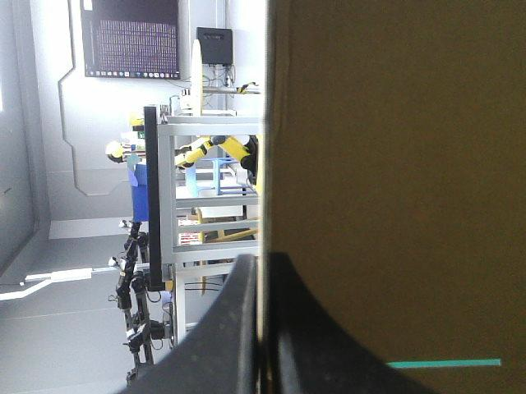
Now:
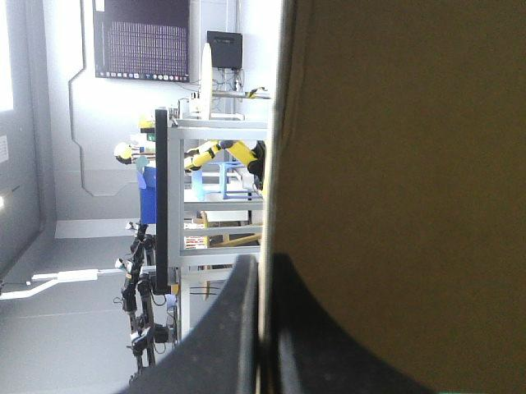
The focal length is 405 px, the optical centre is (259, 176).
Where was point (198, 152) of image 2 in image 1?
[190, 148]
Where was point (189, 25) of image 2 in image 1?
[178, 21]
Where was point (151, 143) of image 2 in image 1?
[142, 140]
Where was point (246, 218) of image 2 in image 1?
[240, 213]
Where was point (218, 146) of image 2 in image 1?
[210, 142]
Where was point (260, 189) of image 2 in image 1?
[254, 184]
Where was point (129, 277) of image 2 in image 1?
[123, 274]
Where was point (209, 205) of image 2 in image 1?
[203, 201]
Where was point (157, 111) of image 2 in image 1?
[146, 108]
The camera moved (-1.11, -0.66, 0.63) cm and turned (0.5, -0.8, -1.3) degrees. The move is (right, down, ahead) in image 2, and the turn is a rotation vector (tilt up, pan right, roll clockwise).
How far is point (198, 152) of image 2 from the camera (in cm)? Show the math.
In image 1: (190, 148)
Lens distortion: small
Without the rotation = (190, 148) rotated by (-0.5, 0.8, 1.3) degrees = (196, 150)
Shift in x = 196 - 198 = -2 px, too small to triangulate
Depth by eye: about 270.0 cm
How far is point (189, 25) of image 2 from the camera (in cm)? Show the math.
In image 1: (178, 21)
Lens distortion: small
Without the rotation = (178, 21) rotated by (-0.5, 0.8, 1.3) degrees = (188, 24)
Shift in x = 188 - 189 = -1 px, too small to triangulate
Depth by eye: about 446.8 cm
